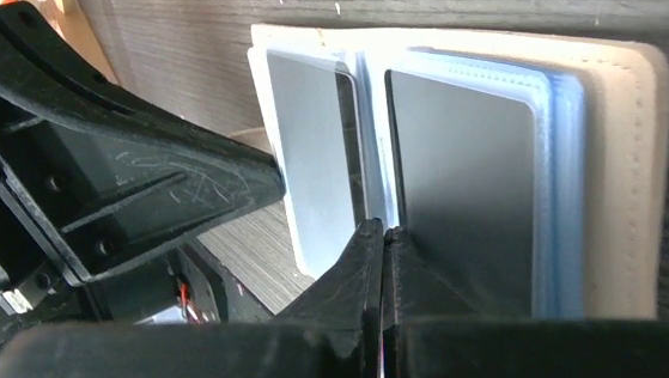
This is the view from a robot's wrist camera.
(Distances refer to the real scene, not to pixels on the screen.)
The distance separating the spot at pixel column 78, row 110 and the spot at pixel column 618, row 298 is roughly 17.6 cm.
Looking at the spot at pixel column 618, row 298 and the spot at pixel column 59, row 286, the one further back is the spot at pixel column 59, row 286.
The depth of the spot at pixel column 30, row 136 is 19.3 cm.
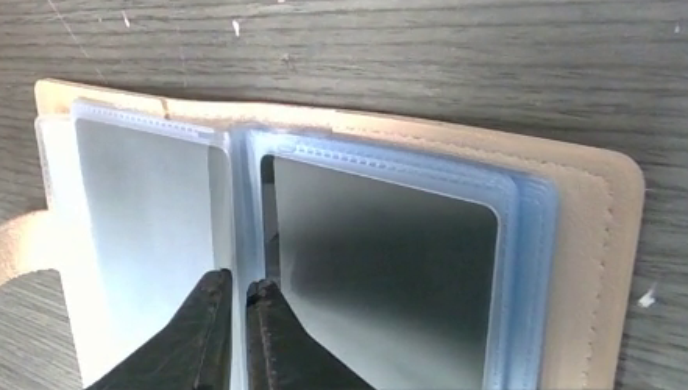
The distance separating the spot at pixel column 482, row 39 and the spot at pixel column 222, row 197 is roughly 6.5 cm.
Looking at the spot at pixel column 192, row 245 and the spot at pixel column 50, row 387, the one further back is the spot at pixel column 50, row 387.
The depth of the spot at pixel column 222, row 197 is 15.0 cm.
